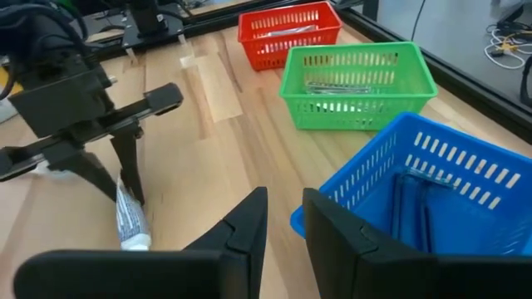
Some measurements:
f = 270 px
Work out where to send the fingers, relative to themselves, to reach the blue basket at (480, 218).
Right by 0.164 metres; down by 0.072 metres; forward by 0.088 metres.
